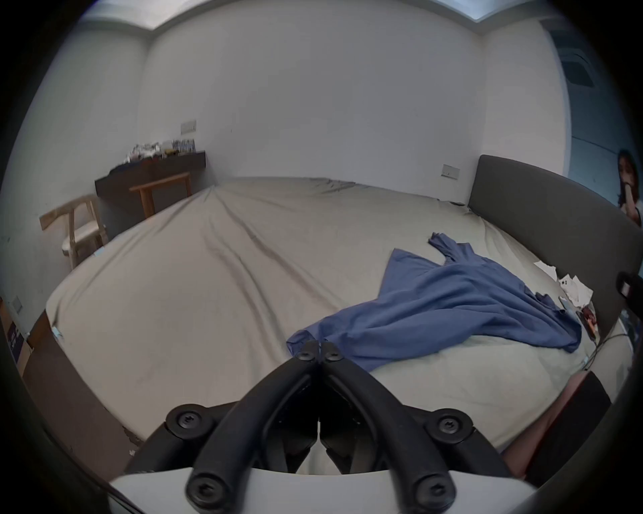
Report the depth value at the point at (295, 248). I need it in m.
It's 0.426 m away.
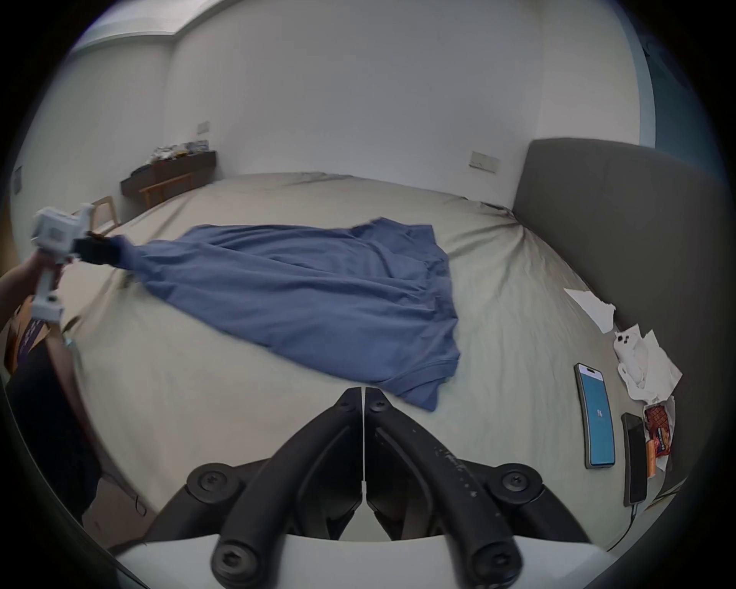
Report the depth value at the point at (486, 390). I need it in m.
It's 0.194 m away.
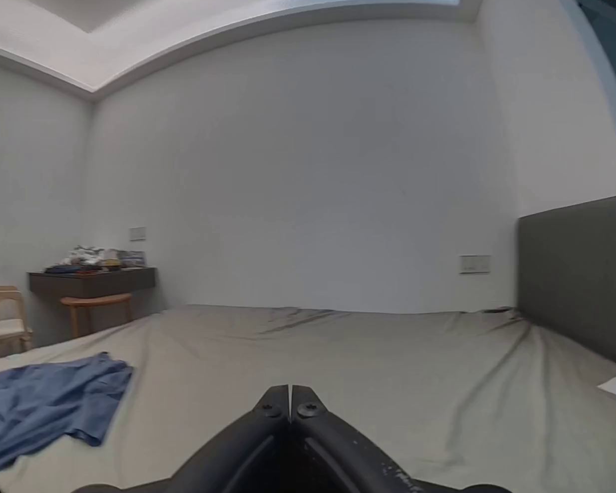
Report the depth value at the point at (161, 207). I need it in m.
It's 1.802 m away.
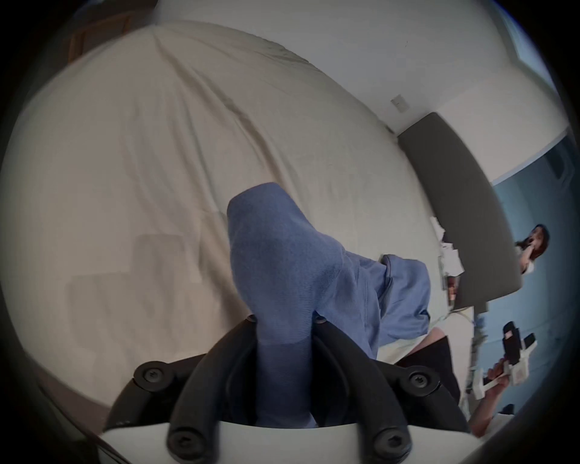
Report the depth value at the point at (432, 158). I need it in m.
It's 0.958 m away.
